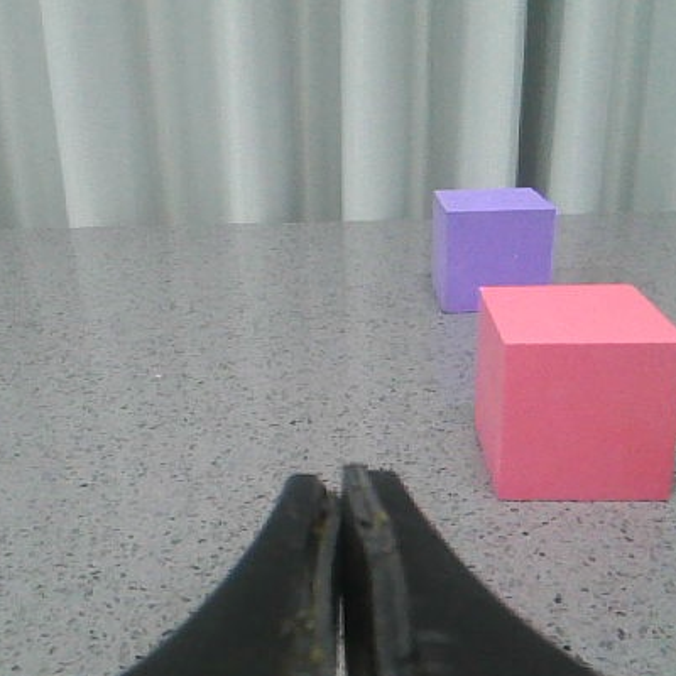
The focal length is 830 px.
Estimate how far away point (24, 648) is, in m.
0.233
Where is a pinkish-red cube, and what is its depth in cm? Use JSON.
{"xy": [582, 360], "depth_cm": 27.6}
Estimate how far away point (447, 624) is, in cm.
7.7
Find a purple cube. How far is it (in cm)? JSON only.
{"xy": [492, 232], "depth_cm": 46.3}
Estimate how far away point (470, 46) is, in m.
0.668
